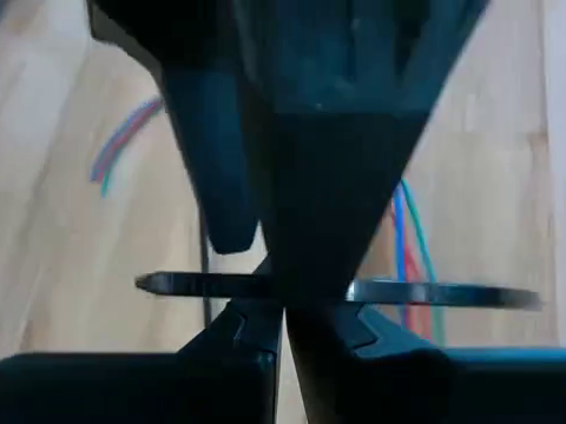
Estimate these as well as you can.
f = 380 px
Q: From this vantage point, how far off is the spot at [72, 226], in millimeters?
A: About 250 millimeters.
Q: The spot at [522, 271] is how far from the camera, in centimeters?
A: About 16.4 centimeters.
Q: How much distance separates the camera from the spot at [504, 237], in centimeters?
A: About 17.0 centimeters.
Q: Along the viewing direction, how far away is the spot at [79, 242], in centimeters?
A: About 24.3 centimeters.
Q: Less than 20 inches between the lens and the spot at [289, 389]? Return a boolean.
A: True
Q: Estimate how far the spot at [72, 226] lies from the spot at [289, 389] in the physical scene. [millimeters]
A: About 179 millimeters.
